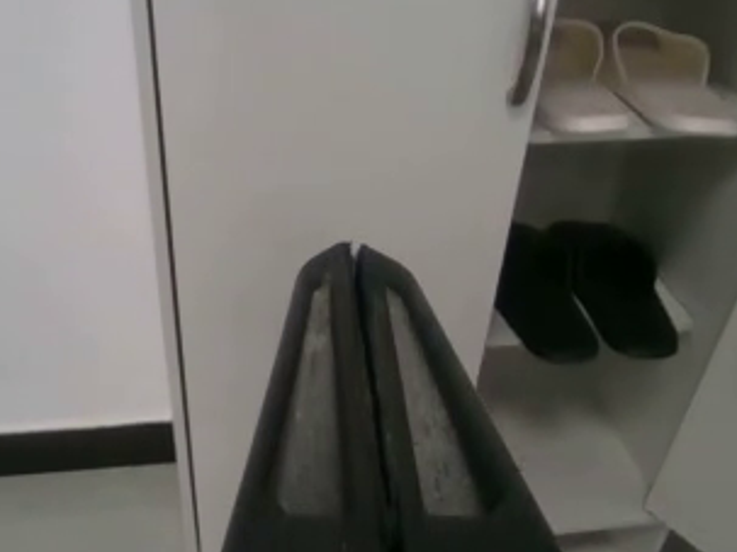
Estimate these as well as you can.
Input: Report the point-to-point distance between pixel 392,176 and pixel 317,183. I need it in millimetres.
Output: Roughly 50 millimetres
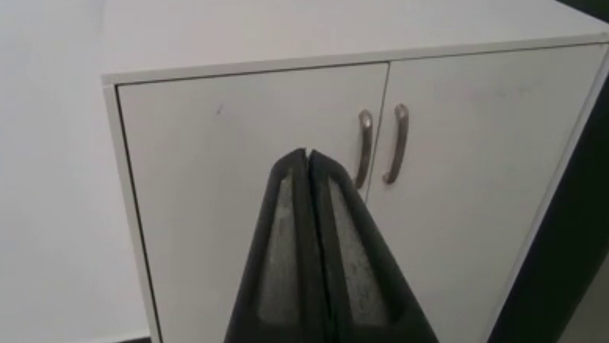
Input: Report the point-to-point distance between pixel 46,90 and pixel 38,190. I need it in millimetres.
Output: Roughly 158 millimetres
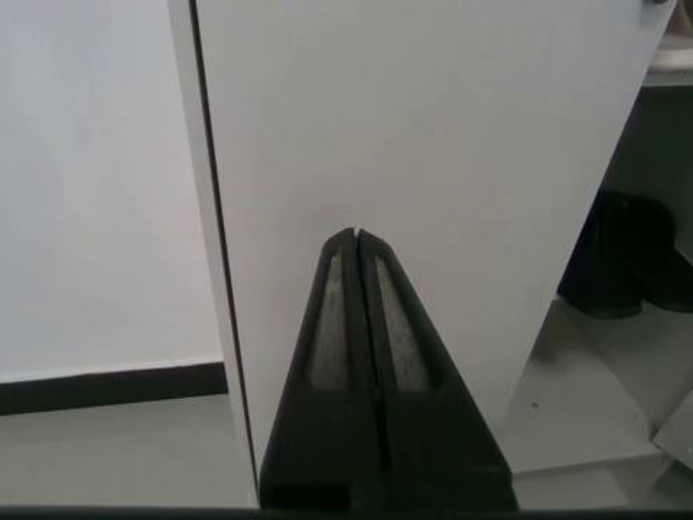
Input: Report the point-to-point distance between pixel 493,158 and pixel 71,432. I need it in millimetres.
Output: Roughly 662 millimetres
